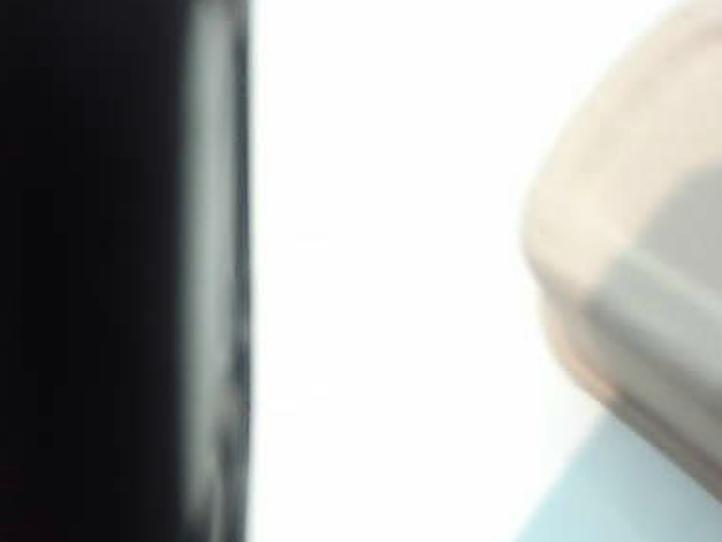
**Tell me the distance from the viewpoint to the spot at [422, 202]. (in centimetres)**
29.8 cm.

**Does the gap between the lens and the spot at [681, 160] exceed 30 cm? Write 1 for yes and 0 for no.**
0

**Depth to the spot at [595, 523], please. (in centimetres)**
22.4 cm.

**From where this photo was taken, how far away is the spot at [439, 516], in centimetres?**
25.2 cm.

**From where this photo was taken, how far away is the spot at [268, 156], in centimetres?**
36.2 cm.

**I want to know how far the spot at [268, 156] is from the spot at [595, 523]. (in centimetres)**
20.3 cm.

